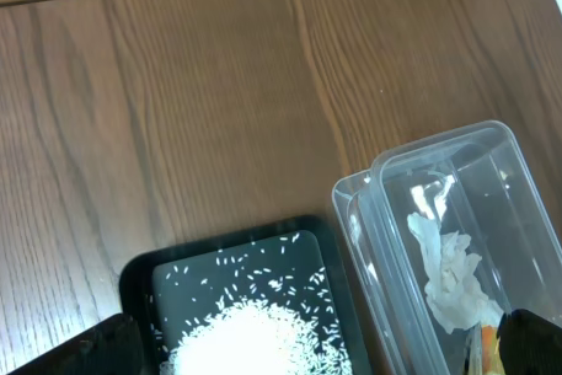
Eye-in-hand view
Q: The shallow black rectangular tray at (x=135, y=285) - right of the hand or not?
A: no
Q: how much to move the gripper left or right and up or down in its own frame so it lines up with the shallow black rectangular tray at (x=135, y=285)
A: left 0.163 m, then down 0.160 m
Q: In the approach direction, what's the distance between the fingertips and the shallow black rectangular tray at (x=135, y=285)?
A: 0.212 m
